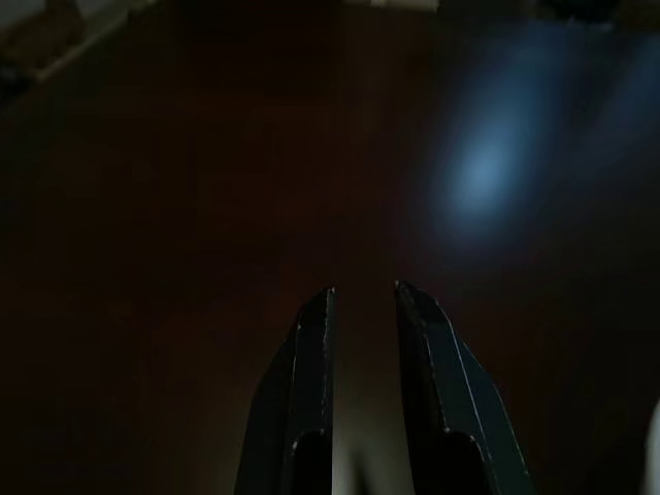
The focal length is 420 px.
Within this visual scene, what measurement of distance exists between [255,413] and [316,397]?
0.011 meters

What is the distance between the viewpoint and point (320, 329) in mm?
85

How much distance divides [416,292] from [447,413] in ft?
0.121

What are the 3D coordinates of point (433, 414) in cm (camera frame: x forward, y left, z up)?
(6.9, -1.7, -2.8)

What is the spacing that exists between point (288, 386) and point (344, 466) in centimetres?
9.9

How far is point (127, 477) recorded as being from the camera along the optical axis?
0.501ft

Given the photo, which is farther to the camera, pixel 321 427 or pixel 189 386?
pixel 189 386

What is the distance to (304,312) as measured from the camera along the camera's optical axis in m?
0.091

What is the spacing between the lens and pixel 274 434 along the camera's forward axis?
6.5 cm

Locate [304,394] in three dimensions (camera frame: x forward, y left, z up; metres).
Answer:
(0.070, 0.005, -0.025)

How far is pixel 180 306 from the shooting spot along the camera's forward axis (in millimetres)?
214

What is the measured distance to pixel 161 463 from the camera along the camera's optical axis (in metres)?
0.157

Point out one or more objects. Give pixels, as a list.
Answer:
- dark brown table (187, 187)

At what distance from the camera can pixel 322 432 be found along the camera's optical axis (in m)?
0.065

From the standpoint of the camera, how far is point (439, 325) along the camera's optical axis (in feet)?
0.274

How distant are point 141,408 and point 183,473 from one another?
0.034 meters

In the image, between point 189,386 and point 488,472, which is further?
point 189,386
